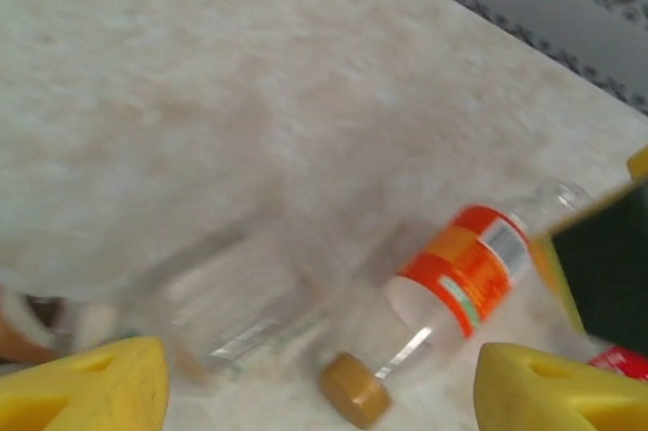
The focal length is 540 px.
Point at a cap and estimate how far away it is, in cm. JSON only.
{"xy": [356, 393], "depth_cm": 27.7}
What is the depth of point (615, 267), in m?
0.158
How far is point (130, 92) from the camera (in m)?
0.440
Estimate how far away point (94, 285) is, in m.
0.336
